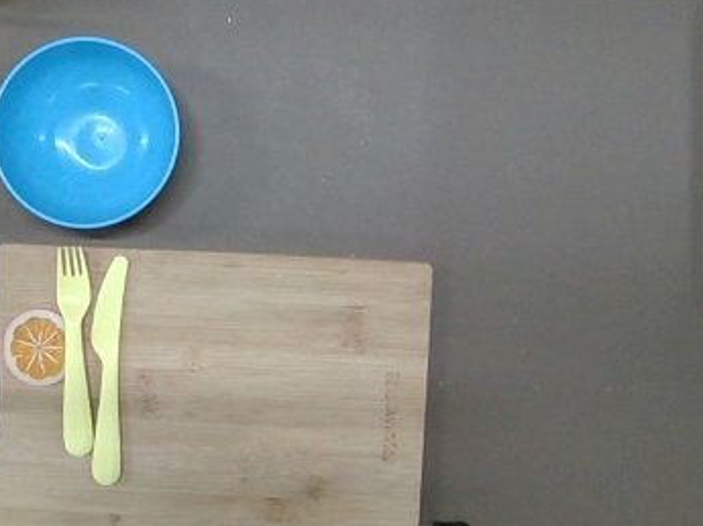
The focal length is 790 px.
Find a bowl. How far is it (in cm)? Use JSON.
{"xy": [84, 115], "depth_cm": 58.7}
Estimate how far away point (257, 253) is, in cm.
59.6
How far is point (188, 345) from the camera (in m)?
0.593
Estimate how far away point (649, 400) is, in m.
0.600
